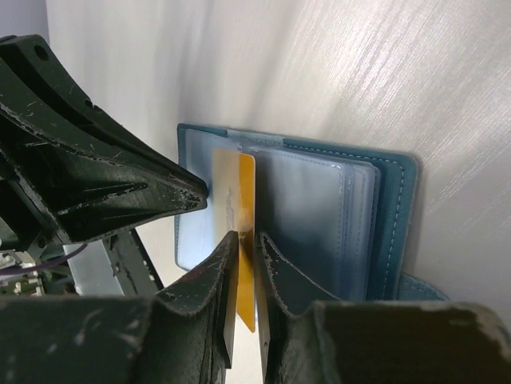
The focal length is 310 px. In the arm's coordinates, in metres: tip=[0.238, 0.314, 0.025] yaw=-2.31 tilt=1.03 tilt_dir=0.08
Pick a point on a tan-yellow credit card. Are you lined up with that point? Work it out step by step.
Tan-yellow credit card: pixel (233, 191)
Going straight down, the gripper lands at: (270, 230)
Offset right in the image ~ -0.014 m
Offset up in the image ~ 0.020 m
Image right, in the arm's axes = (cos(yaw), sin(yaw)) = (cos(-2.31), sin(-2.31)) = (-0.674, -0.739)
Image up, in the arm's axes = (-sin(yaw), cos(yaw)) = (0.739, -0.674)
Move = offset right * image right + offset up * image up = -0.014 * (-0.674, -0.739) + 0.020 * (0.739, -0.674) = (0.024, -0.003) m
New position = tip + move = (0.238, 0.314) + (0.024, -0.003) = (0.262, 0.311) m
Distance to move = sqrt(0.024**2 + (-0.003)**2) = 0.024 m
Lined up (within 0.02 m)? 0.024 >= 0.02, so no
